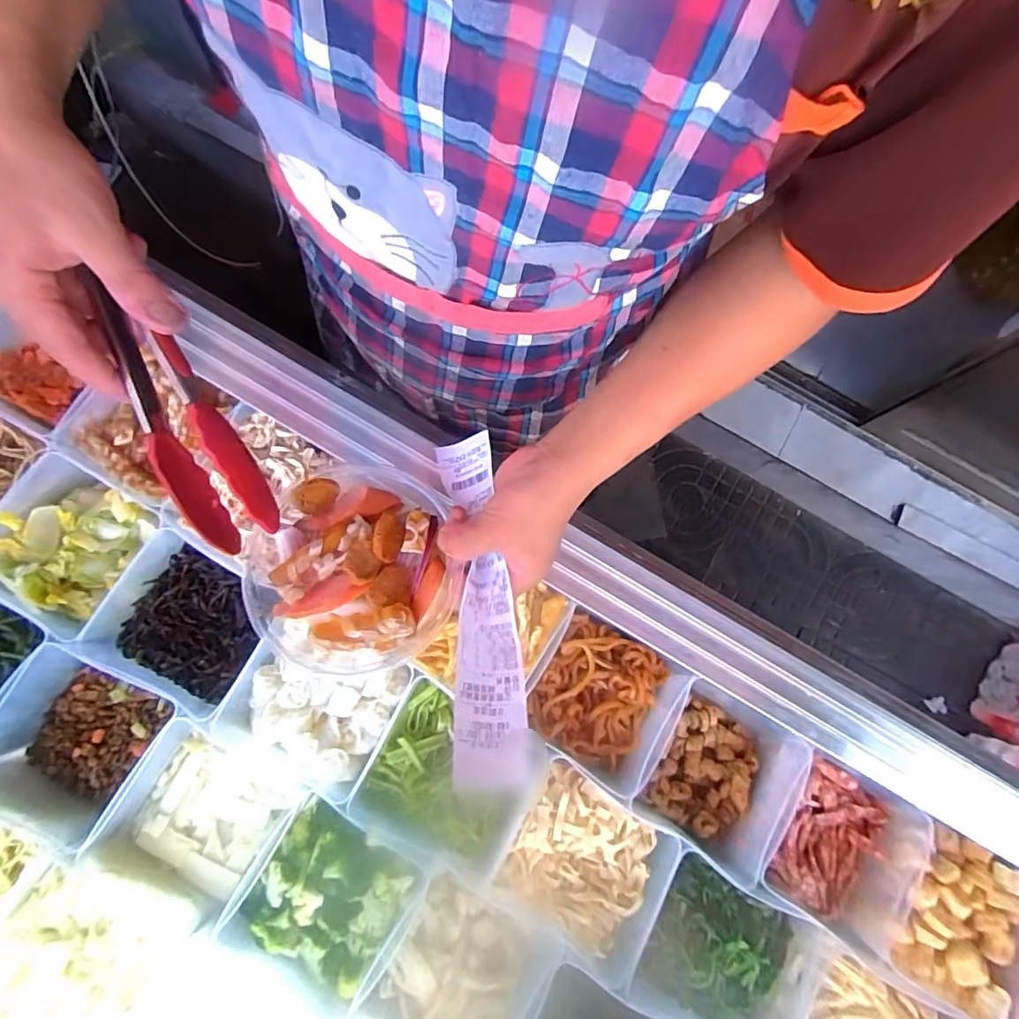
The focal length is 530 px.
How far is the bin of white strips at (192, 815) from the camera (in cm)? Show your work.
Edge pixels: (244, 742), (145, 888)
Physical size ≈ 20.5 cm
Size in the image = √((244 - 145)² + (888 - 742)²) = 176 px
Depth = focal length × physical size / size in the image = 530 × 20.5 / 176 = 61.7 cm
